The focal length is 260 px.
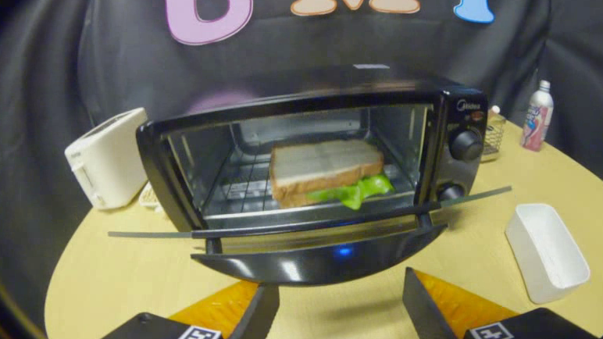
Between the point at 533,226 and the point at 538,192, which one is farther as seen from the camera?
the point at 538,192

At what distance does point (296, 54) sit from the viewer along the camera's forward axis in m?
0.63

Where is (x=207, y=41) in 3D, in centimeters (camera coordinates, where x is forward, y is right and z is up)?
(59.7, -28.0, 40.4)

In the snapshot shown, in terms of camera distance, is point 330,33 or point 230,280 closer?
point 230,280

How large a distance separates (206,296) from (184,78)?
0.67 m

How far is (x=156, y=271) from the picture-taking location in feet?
0.91

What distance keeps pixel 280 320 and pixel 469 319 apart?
0.629 feet

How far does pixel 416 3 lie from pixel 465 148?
64.8 cm

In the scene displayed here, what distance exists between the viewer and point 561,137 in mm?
635

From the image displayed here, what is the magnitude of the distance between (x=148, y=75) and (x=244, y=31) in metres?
0.34

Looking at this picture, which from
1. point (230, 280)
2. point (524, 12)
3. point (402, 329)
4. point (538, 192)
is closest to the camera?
point (402, 329)

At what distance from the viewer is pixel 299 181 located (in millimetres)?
236

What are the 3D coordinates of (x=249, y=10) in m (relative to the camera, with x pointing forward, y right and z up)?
(0.546, -0.161, 0.478)

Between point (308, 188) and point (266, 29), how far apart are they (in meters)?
0.57

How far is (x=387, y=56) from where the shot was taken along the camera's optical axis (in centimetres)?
64.1

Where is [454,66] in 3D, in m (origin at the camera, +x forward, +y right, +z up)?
(0.650, 0.470, 0.389)

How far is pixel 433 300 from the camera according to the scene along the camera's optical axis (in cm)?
9.1

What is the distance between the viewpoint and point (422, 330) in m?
0.09

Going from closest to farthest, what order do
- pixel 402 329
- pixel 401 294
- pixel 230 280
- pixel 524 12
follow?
pixel 402 329 < pixel 401 294 < pixel 230 280 < pixel 524 12

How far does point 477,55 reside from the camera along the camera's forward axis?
0.62 metres

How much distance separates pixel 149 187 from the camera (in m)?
0.41

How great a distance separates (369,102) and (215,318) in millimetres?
196

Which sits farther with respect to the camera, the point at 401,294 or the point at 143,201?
the point at 143,201
